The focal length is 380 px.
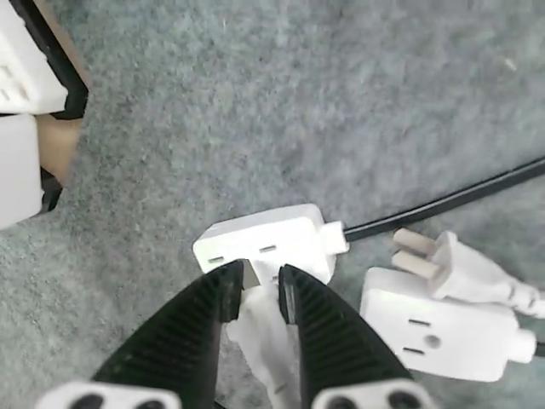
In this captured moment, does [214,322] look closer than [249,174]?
Yes

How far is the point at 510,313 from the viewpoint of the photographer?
0.128m

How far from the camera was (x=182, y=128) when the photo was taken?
0.491ft

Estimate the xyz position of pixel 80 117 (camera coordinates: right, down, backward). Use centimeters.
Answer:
(-8.3, -3.6, -16.0)

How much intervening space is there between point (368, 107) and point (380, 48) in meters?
0.018

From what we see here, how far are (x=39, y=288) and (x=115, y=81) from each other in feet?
0.418

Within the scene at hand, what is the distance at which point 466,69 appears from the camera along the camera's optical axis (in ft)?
0.384

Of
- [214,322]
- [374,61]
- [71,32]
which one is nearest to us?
[214,322]

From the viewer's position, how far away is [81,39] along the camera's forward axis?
5.82 inches

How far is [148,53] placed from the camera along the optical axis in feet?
0.467

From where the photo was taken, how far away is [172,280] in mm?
180

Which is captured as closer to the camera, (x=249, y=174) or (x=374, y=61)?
(x=374, y=61)

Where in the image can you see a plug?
(256,331)

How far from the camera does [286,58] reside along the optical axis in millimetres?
130

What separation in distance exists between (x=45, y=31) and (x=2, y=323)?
17.6cm

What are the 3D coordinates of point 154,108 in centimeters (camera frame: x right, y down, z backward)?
(-4.9, -3.8, -15.0)

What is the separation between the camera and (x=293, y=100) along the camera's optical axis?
0.441ft
